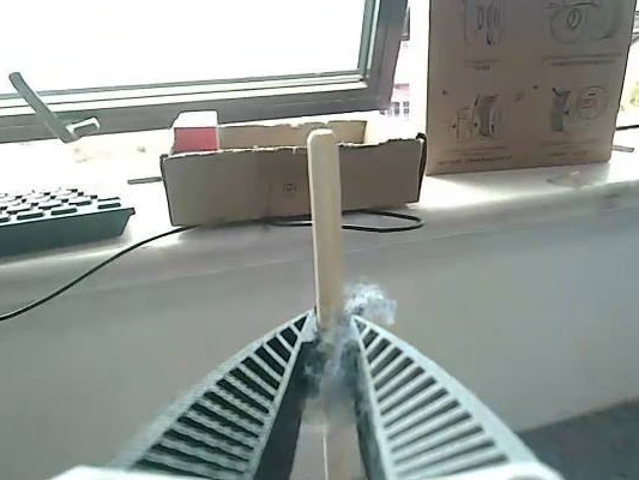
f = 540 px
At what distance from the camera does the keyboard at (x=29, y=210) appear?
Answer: 37.1 cm
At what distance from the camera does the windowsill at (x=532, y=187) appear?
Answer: 43.9 cm
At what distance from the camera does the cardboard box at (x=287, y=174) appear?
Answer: 37.8 cm
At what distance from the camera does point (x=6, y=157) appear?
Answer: 67.5 cm
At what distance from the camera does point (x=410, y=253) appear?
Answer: 44.4 cm
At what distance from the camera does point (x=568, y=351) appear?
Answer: 53.5 cm
